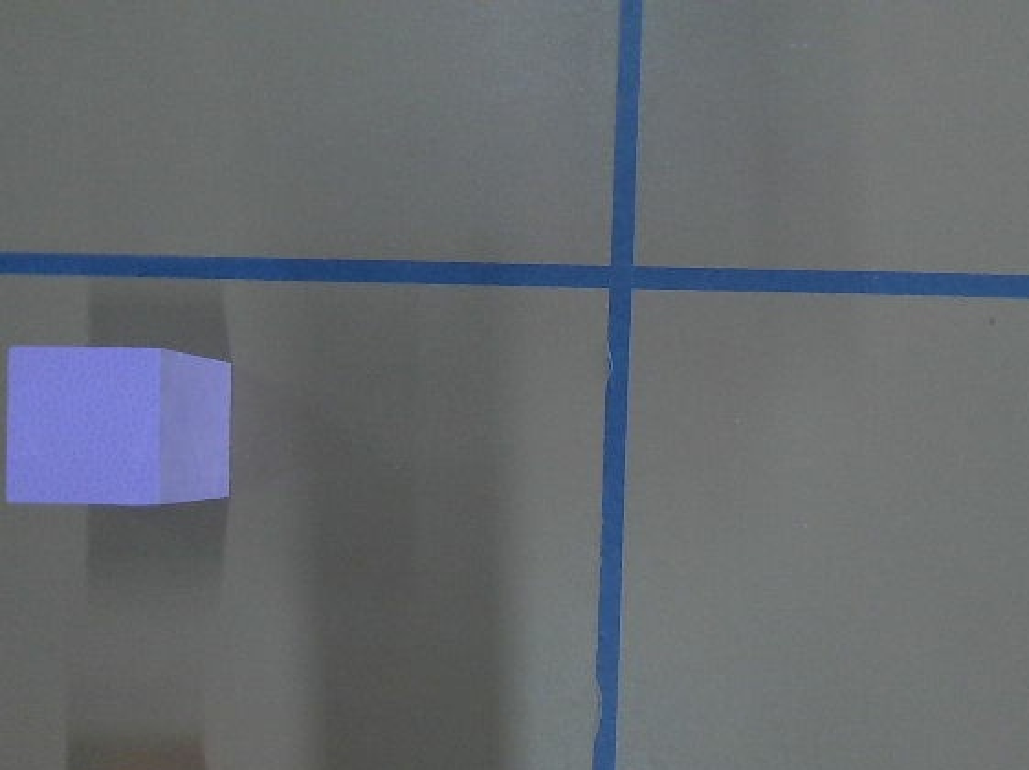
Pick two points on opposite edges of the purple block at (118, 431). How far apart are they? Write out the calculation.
Actual size ≈ 6.0 cm
Opposite edges: (118, 347), (118, 505)
Size in pixels = 505 - 347 = 158 px
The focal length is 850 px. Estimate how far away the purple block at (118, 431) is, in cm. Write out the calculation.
Distance = focal length × actual size / size in pixels = 850 × 6.0 / 158 = 32.3 cm
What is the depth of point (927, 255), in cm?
37.5
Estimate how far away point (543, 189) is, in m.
0.38
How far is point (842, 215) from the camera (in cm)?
37.6
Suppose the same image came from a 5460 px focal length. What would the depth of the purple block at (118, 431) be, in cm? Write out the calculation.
Distance = focal length × actual size / size in pixels = 5460 × 6.0 / 158 = 207.3 cm
